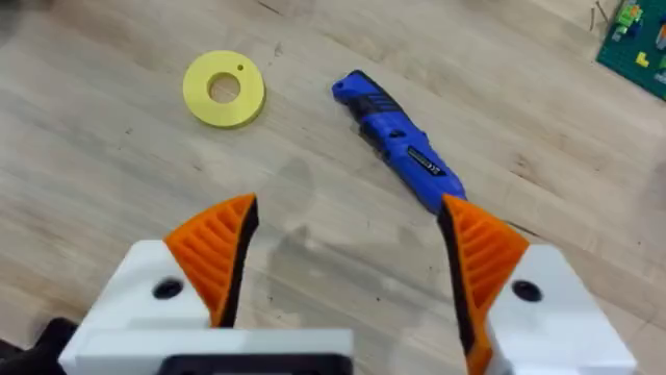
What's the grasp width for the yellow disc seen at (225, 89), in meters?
0.089 m
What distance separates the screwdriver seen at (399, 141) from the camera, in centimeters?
42.1 cm
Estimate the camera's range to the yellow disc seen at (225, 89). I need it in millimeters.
443 mm
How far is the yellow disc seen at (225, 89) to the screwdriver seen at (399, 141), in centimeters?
20.9 cm
